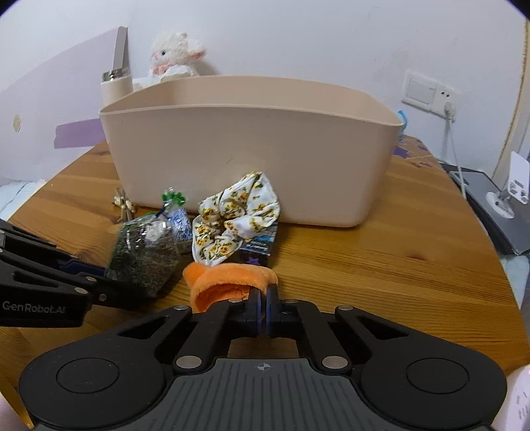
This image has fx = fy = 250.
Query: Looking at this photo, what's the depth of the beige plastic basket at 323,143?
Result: I'd estimate 17.4 cm.
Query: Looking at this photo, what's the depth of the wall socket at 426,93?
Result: I'd estimate 46.0 cm.
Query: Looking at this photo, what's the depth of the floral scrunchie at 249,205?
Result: I'd estimate 19.4 cm.
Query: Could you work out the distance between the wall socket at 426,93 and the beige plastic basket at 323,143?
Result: 55.1 cm
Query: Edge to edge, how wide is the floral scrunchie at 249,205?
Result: I'd say 4.4 cm.
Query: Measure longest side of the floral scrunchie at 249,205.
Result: About 8.0 cm.
